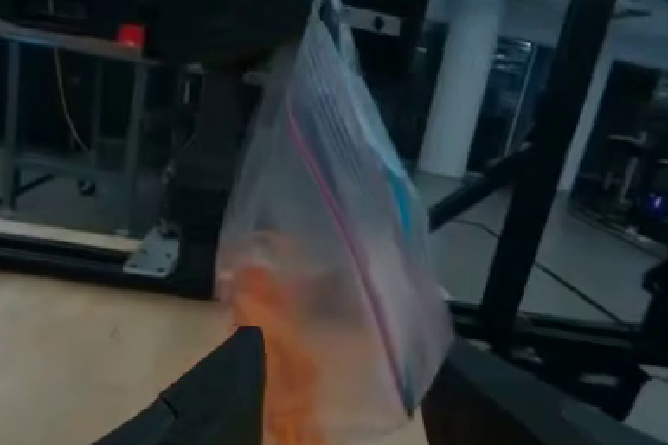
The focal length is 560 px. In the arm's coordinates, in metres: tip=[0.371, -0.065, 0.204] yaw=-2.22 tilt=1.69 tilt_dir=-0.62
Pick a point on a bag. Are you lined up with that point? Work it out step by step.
Bag: at (334, 267)
Where the gripper would land if lowered vertically: (348, 352)
Offset right in the image ≈ -0.006 m
Offset up in the image ≈ 0.003 m
Image right, in the arm's axes = (cos(yaw), sin(yaw)) = (cos(-2.22), sin(-2.22)) = (-0.605, -0.797)
Image up, in the arm's axes = (-sin(yaw), cos(yaw)) = (0.797, -0.605)
Move = offset right × image right + offset up × image up = -0.006 × (-0.605, -0.797) + 0.003 × (0.797, -0.605) = (0.006, 0.003) m
Goal = tip + move = (0.371, -0.065) + (0.006, 0.003) = (0.377, -0.062) m
Distance to move = √(0.006² + 0.003²) = 0.007 m
Lined up (within 0.02 m)? 0.007 < 0.02, so yes
